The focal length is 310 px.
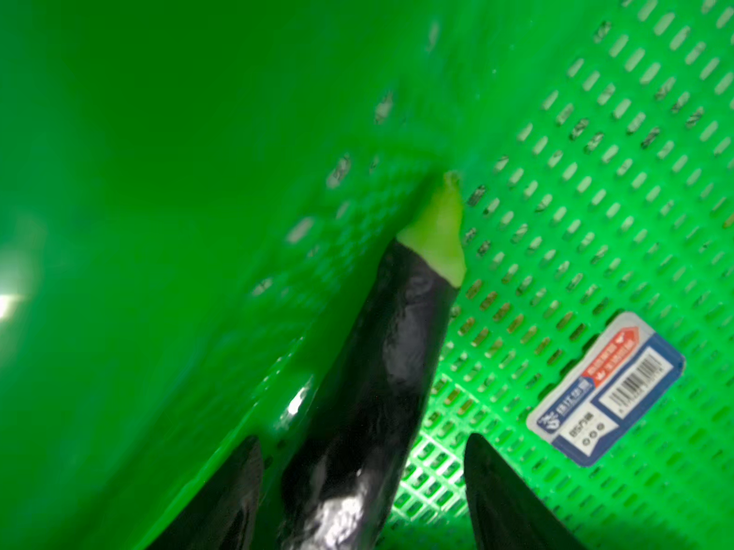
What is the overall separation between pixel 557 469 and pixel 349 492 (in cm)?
10.1

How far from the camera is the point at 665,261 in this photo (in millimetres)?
114

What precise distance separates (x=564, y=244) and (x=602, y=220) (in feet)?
0.046

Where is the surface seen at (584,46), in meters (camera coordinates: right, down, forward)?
(0.069, -0.068, 0.100)

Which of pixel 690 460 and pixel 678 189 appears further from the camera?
pixel 690 460

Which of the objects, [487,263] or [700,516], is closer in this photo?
[487,263]

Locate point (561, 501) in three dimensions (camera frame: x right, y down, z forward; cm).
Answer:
(8.2, 9.0, 13.4)

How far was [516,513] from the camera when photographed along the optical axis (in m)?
0.067

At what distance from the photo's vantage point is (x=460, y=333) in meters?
0.119

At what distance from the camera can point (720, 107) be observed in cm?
10.3

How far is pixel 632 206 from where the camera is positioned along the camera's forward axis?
0.109 meters

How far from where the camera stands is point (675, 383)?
0.122 meters

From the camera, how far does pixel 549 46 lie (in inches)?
3.93

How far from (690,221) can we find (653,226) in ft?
0.041

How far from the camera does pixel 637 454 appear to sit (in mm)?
129
